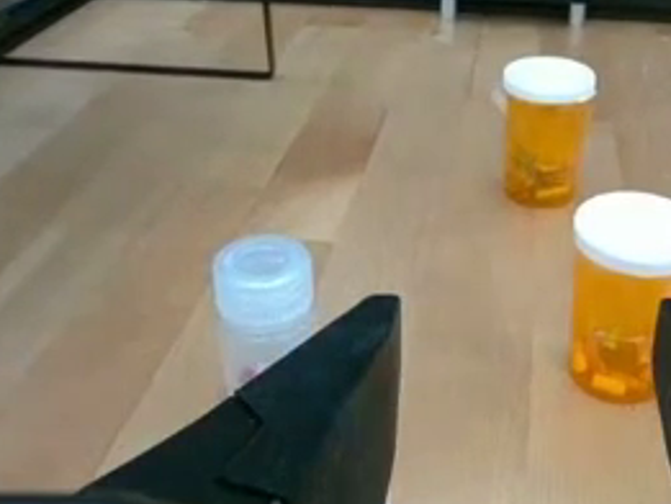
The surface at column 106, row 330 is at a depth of 356 millimeters.
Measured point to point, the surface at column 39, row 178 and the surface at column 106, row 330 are 149 millimeters apart.
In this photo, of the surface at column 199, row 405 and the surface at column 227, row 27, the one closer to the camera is the surface at column 199, row 405.
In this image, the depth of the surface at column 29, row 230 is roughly 426 millimeters.
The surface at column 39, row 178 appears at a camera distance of 469 millimeters.
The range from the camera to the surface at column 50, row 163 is 487 millimeters.
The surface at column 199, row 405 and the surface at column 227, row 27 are 430 millimeters apart.
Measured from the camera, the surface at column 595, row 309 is 287 millimeters away.
